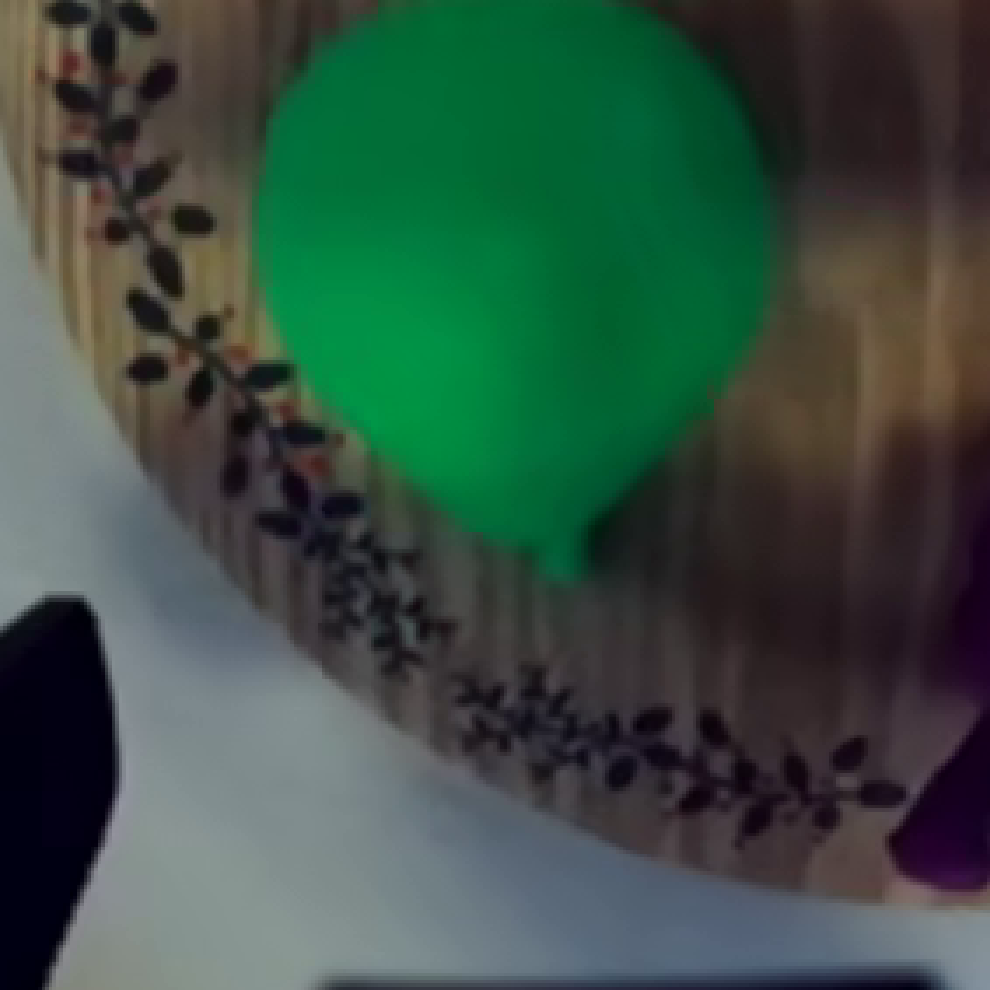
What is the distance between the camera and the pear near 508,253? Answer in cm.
about 16.3 centimetres
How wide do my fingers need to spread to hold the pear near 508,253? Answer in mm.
about 70 millimetres
